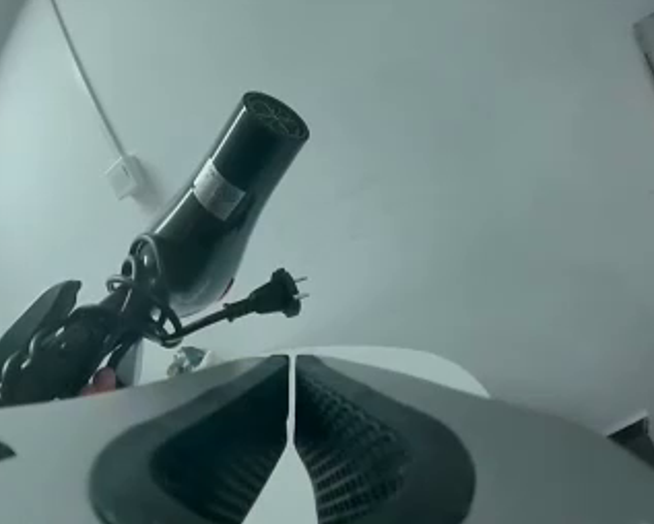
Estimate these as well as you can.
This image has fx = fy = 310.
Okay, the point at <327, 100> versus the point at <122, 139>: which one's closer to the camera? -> The point at <327, 100>
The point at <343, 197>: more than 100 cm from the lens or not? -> No
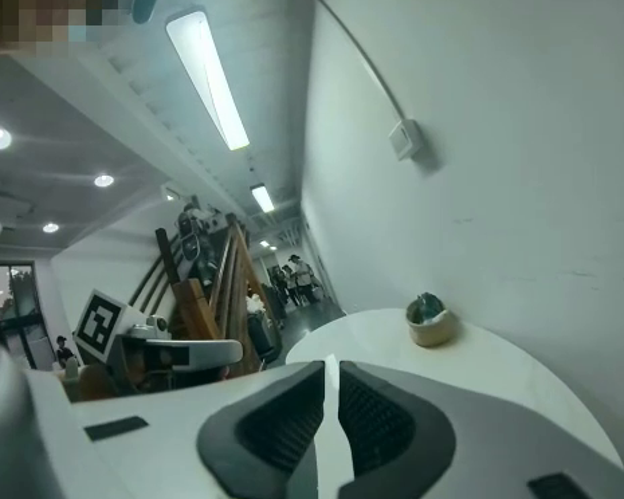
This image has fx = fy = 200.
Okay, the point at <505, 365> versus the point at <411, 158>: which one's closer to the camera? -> The point at <505, 365>
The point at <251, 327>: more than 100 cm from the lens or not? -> Yes
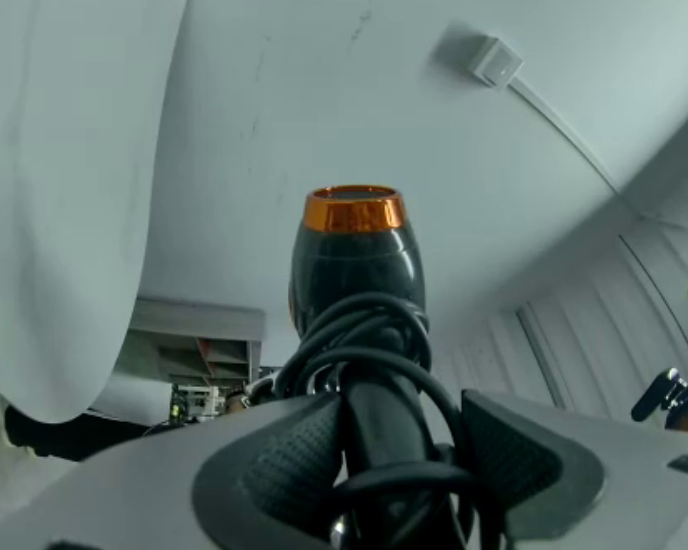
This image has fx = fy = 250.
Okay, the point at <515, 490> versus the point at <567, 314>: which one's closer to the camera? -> The point at <515, 490>
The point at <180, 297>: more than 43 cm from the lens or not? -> Yes
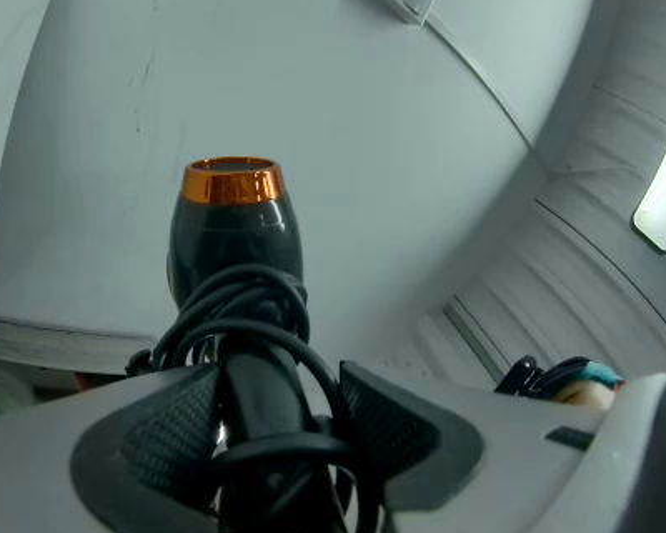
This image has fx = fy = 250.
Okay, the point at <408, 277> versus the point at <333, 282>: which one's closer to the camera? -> The point at <333, 282>
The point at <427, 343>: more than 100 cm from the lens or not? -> Yes
